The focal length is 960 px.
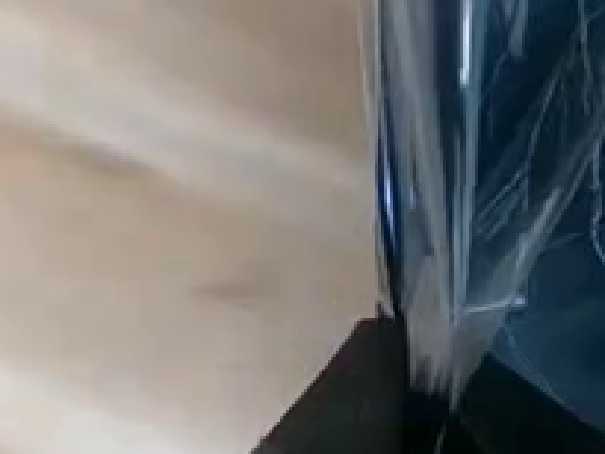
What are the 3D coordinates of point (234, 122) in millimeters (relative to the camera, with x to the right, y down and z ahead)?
(-10, -15, 140)

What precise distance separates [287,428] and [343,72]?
0.225 feet

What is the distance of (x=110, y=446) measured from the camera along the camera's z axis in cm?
16.9

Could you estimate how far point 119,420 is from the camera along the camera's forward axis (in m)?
0.166

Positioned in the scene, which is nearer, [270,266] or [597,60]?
[597,60]

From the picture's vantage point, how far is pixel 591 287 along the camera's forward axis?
5.22 inches

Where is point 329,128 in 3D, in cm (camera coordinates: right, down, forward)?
(0.4, -1.4, 13.8)

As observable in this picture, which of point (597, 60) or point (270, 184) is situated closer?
point (597, 60)

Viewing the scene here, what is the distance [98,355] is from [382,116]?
6.5cm

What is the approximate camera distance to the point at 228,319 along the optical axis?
154mm

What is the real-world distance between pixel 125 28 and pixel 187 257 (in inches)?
1.44

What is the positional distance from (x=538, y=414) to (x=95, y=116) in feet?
0.287

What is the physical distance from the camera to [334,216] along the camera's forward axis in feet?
0.470

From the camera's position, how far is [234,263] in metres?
0.150

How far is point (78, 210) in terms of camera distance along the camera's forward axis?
0.494 ft

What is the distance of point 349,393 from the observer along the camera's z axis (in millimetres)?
83

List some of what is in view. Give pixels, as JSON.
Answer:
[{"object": "clear plastic packet", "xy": [423, 269]}]
